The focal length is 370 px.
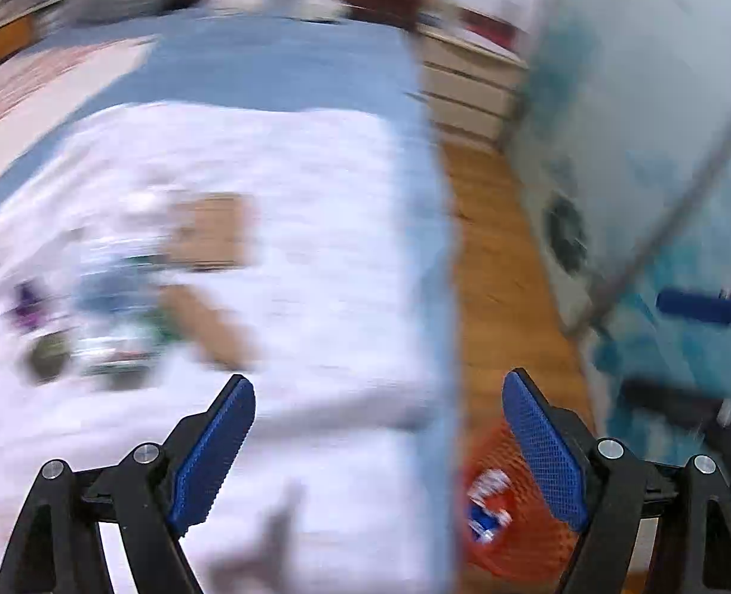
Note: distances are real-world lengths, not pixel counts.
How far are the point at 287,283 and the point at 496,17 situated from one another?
69.57 inches

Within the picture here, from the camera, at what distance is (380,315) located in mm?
277

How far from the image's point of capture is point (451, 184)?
1.365 meters

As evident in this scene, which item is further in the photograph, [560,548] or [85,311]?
[560,548]

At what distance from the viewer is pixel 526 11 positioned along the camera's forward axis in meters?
1.289

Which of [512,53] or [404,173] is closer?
[404,173]

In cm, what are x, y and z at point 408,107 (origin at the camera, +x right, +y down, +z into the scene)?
(8.0, -36.3, 63.8)

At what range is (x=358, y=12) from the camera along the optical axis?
1.251m

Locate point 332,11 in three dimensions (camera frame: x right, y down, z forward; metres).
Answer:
(-0.134, -1.062, 1.064)

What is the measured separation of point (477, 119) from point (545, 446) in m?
1.713

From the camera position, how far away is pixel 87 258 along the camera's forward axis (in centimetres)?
26.4

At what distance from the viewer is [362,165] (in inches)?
16.53

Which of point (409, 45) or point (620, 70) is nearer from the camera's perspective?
point (620, 70)

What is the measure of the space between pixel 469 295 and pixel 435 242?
0.669 m

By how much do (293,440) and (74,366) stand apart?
0.581ft

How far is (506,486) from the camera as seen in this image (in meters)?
0.632

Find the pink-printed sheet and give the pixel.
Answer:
(7,93)

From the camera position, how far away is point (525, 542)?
528mm
